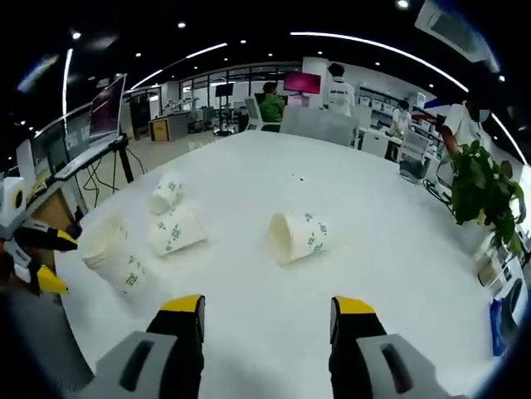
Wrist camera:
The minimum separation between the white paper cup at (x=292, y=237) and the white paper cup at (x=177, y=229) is 97 mm.
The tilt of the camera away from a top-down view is 57 degrees.
